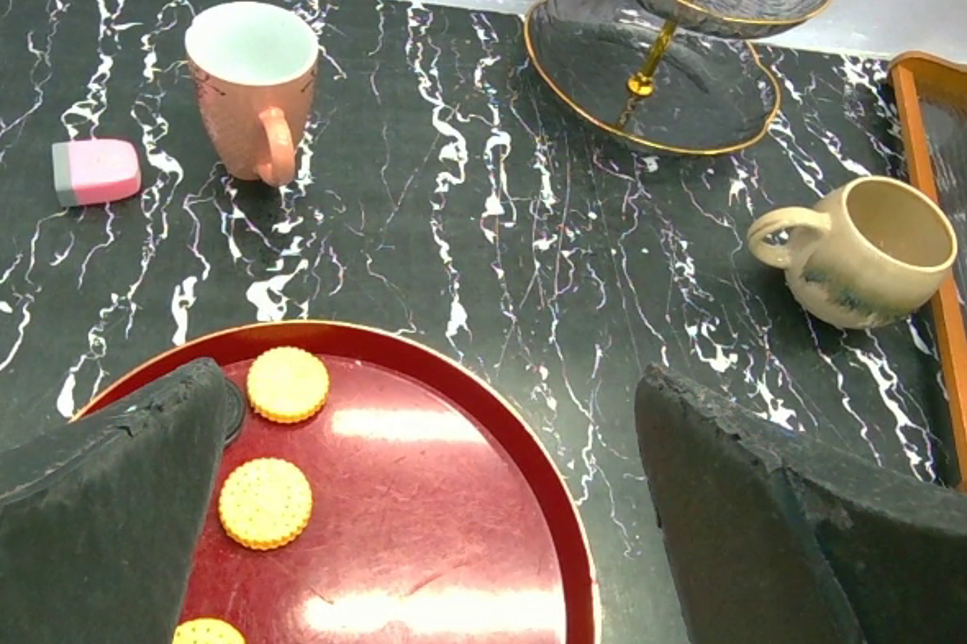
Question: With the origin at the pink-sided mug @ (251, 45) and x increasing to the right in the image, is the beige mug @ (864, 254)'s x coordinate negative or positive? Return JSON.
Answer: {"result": "positive"}

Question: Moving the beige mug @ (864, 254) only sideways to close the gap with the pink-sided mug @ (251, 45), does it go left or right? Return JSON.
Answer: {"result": "left"}

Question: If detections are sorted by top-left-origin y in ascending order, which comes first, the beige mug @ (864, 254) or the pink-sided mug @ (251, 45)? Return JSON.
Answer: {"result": "the pink-sided mug"}

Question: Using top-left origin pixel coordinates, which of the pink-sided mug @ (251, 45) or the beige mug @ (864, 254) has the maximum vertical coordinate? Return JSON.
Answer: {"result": "the beige mug"}

